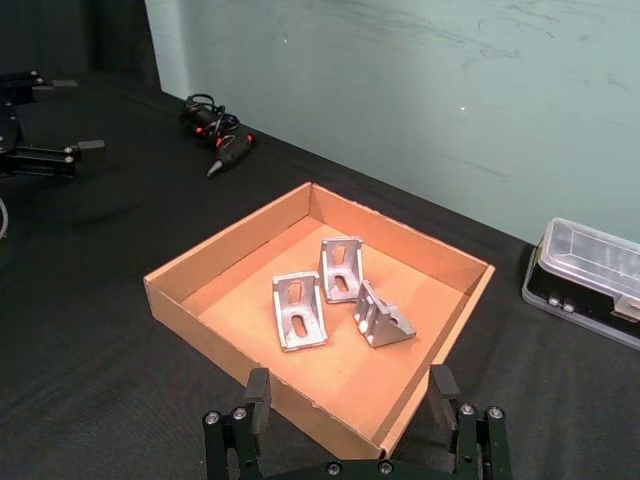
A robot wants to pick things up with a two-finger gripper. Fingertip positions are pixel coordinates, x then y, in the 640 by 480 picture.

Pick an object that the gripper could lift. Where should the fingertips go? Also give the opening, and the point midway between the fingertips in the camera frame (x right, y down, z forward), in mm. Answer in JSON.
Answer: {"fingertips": [[262, 314], [329, 307]], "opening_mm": 52, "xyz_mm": [-17, 54, 303]}

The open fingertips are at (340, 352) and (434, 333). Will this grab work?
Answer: No

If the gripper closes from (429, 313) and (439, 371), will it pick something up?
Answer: No

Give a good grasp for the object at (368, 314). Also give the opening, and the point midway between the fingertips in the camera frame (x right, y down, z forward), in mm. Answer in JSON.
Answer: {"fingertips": [[382, 359], [387, 300]], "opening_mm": 60, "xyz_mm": [51, 67, 304]}

